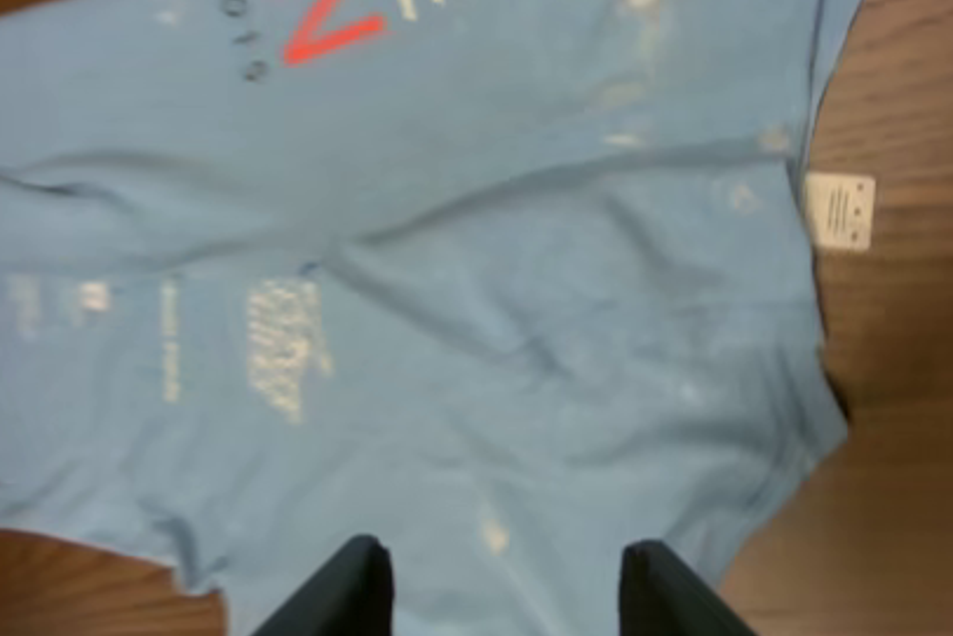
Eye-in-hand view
Along where the gripper points, the separation between its tips and the white tag at pixel 841,193 is 19.1 cm.
For alignment with the blue cloth at pixel 287,254, the direction of travel is left.
The approach depth from the fingertips to the blue cloth at pixel 287,254 is about 27.9 cm.
The left-right offset of the white tag at pixel 841,193 with respect to the end effector is 11.9 cm right.
